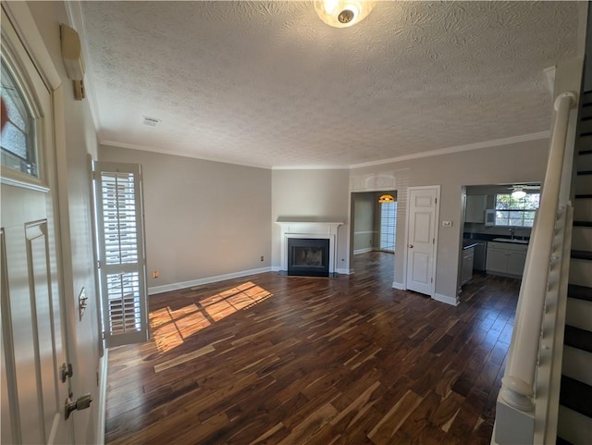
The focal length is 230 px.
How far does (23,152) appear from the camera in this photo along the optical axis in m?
0.73

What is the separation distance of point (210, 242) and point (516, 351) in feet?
16.0

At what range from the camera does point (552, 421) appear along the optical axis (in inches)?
37.6

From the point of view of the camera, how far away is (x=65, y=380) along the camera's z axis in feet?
3.05

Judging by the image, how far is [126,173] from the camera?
2357 mm

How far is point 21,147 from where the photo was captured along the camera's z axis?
0.72 m

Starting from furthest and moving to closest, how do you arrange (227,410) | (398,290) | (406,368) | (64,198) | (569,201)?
(398,290), (406,368), (227,410), (569,201), (64,198)

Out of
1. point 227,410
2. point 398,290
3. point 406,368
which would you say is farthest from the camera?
point 398,290

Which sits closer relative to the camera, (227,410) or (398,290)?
(227,410)

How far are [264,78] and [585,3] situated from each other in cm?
187

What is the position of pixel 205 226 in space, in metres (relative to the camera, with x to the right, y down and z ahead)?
(-1.88, 0.08, 4.84)

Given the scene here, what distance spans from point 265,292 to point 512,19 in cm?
443

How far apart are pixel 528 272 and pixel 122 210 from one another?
309cm

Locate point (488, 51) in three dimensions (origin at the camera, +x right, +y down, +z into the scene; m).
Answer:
(1.29, -1.14, 1.55)

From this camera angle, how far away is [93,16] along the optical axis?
1316 mm

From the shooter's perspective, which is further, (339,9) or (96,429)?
(96,429)

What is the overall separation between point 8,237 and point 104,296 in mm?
2336

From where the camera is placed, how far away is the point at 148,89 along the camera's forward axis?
208 cm

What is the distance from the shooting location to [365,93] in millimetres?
2121

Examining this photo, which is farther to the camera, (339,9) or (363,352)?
(363,352)

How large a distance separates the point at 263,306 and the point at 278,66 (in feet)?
11.0

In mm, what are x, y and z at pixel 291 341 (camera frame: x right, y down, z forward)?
(-51, 1476, 2867)

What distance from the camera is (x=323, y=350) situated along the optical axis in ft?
8.89
